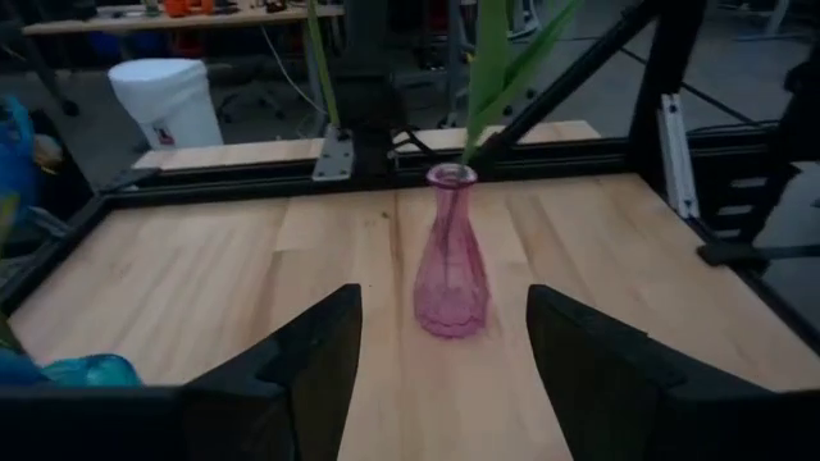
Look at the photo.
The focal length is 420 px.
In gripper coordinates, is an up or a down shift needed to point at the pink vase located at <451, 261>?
down
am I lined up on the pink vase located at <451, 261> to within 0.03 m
nope
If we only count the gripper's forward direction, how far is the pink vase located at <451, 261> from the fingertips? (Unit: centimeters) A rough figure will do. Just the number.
20
